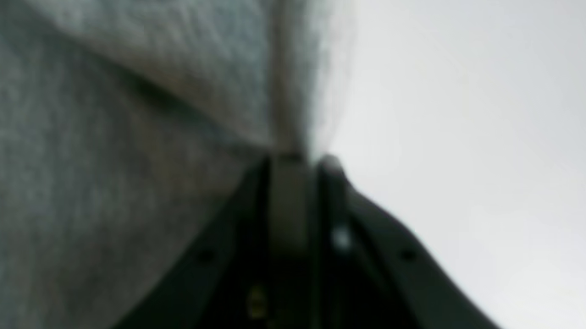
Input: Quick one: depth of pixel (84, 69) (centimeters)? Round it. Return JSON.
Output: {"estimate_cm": 12}
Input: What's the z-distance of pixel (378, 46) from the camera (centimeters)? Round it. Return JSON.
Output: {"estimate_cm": 12}
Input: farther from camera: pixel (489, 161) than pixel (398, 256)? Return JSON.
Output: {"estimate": true}
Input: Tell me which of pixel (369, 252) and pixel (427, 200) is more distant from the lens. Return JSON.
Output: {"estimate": "pixel (427, 200)"}
